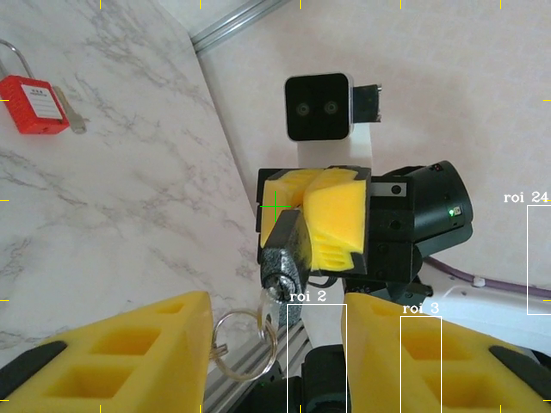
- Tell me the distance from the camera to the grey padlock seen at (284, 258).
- 4.1 inches from the camera.
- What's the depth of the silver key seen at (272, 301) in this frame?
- Around 4.3 inches.
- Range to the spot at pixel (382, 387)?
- Depth: 2.4 inches.
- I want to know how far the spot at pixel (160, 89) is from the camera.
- I'd estimate 22.5 inches.
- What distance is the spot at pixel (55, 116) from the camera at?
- 12.0 inches or so.
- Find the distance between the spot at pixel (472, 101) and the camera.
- It's about 26.7 inches away.
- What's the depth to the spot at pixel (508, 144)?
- 25.8 inches or so.
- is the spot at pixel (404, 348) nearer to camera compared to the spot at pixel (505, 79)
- Yes
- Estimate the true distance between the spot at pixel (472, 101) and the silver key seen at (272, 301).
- Just about 29.0 inches.
